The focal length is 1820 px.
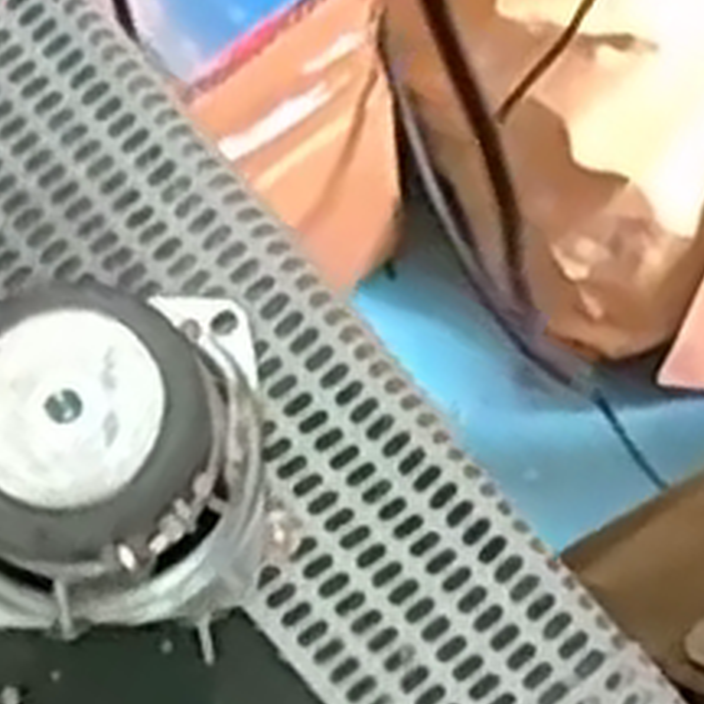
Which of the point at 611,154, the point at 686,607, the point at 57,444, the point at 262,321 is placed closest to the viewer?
the point at 57,444

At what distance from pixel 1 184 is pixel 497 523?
107 mm

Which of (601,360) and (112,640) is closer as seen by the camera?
(112,640)

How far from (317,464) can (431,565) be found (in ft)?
0.086

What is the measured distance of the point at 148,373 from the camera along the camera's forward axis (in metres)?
0.282

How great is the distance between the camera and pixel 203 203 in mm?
323

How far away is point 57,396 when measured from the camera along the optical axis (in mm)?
282

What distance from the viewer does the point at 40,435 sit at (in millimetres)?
280

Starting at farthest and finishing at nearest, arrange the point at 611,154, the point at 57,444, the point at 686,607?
the point at 611,154 > the point at 686,607 > the point at 57,444

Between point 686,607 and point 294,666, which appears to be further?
point 686,607

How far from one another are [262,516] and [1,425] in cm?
4.7

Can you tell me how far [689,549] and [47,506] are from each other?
241 mm

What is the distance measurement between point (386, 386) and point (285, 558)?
35 millimetres

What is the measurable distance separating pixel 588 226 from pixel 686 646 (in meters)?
0.540

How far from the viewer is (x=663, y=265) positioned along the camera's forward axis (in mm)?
974

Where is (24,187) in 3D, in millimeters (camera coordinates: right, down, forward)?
(-58, -29, 326)

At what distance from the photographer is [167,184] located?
1.065ft

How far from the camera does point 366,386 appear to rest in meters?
0.310

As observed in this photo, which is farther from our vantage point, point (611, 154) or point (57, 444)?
point (611, 154)

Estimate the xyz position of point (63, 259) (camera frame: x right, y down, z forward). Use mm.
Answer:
(-51, -16, 321)

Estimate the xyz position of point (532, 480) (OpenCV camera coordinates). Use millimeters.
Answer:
(104, 74, 1046)

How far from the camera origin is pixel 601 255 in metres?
0.978

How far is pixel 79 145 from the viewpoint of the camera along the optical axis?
328 millimetres
